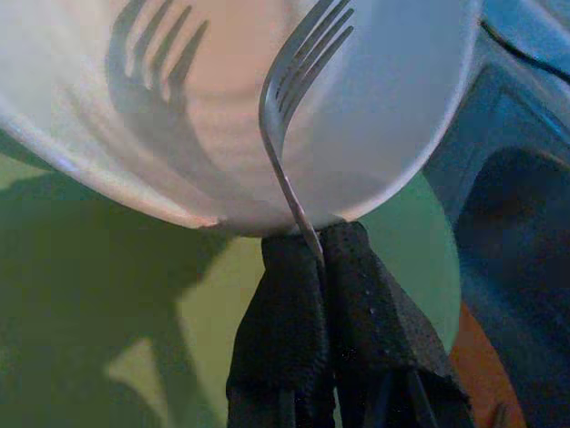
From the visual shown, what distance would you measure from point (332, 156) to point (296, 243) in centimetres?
4.8

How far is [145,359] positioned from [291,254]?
0.058 metres

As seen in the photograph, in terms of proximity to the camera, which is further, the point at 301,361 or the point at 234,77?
the point at 234,77

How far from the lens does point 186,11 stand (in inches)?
4.98

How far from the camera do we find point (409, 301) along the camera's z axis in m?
0.069

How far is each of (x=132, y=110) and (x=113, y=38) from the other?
2.4 cm

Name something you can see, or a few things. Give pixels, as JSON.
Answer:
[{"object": "fork", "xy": [273, 117]}]

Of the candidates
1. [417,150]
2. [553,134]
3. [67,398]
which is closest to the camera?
[67,398]

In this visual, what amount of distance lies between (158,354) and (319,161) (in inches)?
2.98

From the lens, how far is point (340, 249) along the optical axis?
8.0 centimetres

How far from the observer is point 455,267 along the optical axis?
0.525 feet

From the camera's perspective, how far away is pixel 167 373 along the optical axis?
4.14 inches

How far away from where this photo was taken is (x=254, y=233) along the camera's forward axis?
8.4 cm

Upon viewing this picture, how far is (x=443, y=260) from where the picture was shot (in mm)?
159

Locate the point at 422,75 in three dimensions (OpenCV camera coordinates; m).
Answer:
(0.047, -0.047, 0.127)

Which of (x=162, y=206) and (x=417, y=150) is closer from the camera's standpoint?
(x=162, y=206)

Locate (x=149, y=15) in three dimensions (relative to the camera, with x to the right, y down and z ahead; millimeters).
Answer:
(-44, -65, 122)

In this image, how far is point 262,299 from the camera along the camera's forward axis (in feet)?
0.229
